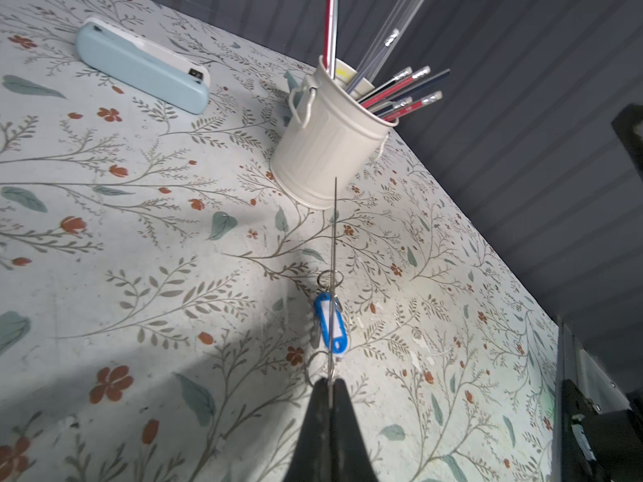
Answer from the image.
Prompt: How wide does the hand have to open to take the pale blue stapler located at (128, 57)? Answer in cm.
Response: 4.7

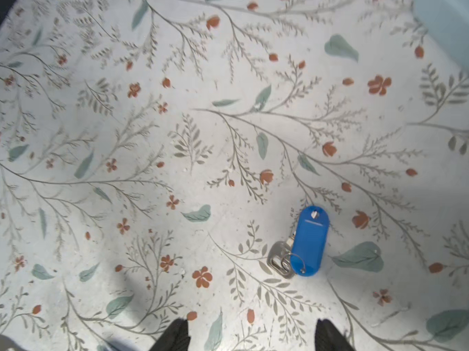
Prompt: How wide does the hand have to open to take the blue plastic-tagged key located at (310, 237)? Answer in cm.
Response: 2.2

